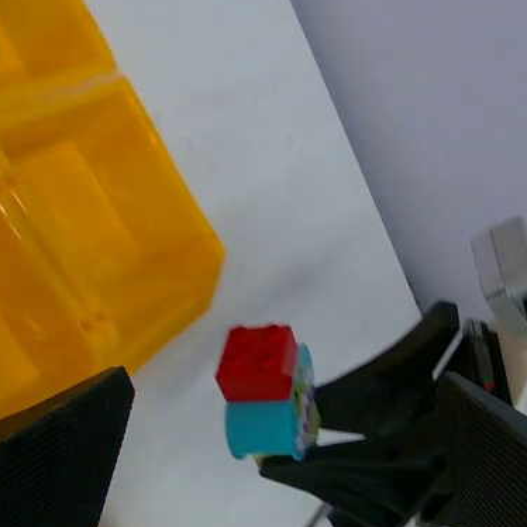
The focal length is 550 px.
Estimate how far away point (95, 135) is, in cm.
39.1
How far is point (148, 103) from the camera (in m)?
0.472
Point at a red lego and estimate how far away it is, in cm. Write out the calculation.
Position in the image: (257, 364)
Endpoints: (219, 365), (294, 362)
Span in the image = √((294 - 219)² + (365 - 362)²) = 75 px
True span ≈ 3.4 cm
Distance from the camera = focal length × true span / span in the image = 550 × 3.4 / 75 = 24.9 cm
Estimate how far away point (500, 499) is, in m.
0.102
